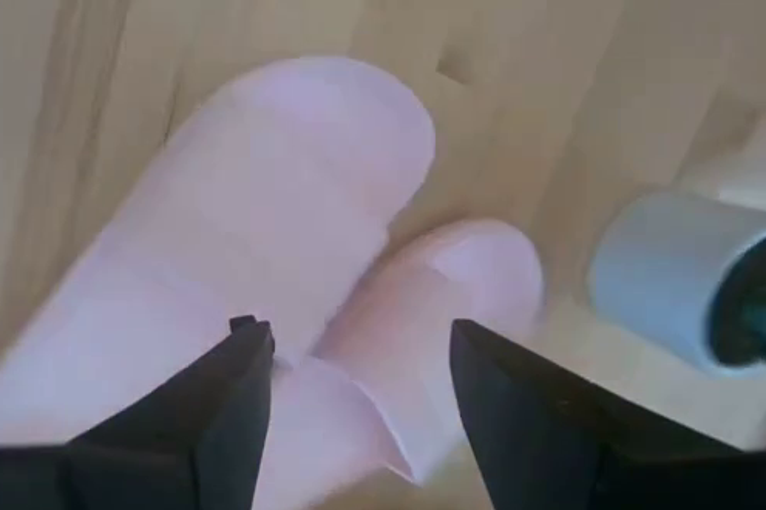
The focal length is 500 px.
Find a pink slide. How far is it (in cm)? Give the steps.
Pixel: (243, 234)
Opposite edges: (119, 213), (439, 459)
Size in the image = √((439 − 119)² + (459 − 213)²) = 404 px
Actual size ≈ 19.8 cm
Depth = focal length × actual size / size in the image = 500 × 19.8 / 404 = 24.5 cm
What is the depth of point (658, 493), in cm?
5.2
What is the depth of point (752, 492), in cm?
4.2
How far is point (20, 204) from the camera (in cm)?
21.1
